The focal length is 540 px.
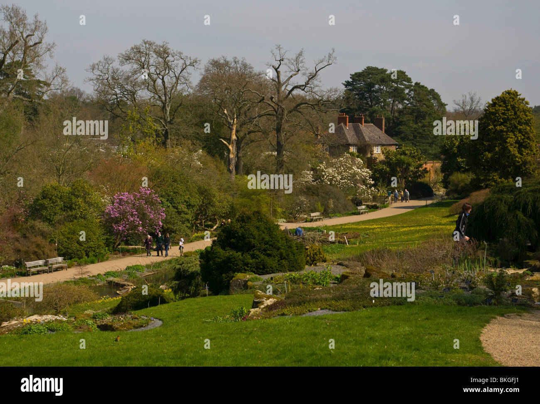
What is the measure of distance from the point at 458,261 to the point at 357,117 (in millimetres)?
51516

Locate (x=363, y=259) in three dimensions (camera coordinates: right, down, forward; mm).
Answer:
(3481, 2156, 20016)

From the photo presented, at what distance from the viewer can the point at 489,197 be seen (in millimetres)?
18938

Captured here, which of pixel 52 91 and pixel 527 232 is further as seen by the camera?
pixel 52 91

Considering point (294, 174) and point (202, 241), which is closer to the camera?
point (202, 241)

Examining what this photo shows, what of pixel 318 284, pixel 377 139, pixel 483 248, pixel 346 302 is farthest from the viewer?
pixel 377 139

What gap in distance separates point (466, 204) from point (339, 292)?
4.82 metres

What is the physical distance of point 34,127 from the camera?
46812mm

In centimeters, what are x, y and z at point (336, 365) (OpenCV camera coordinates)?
(98, 239, 786)

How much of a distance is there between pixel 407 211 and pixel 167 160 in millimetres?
18645

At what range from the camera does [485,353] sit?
813 centimetres

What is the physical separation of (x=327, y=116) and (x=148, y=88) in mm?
20821

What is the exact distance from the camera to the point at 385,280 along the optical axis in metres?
14.3

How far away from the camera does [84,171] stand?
34219 mm

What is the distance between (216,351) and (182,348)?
747mm

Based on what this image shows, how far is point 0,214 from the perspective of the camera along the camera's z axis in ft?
87.5

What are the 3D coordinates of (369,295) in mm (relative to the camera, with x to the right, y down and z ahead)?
(2356, 2213, 12750)

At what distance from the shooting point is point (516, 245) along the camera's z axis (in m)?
17.3

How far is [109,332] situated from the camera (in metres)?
12.1

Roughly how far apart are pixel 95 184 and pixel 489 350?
92.2 feet

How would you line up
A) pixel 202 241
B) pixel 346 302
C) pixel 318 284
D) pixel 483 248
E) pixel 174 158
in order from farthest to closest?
pixel 174 158, pixel 202 241, pixel 483 248, pixel 318 284, pixel 346 302

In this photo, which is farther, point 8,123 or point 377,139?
point 377,139

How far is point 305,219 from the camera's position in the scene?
1582 inches
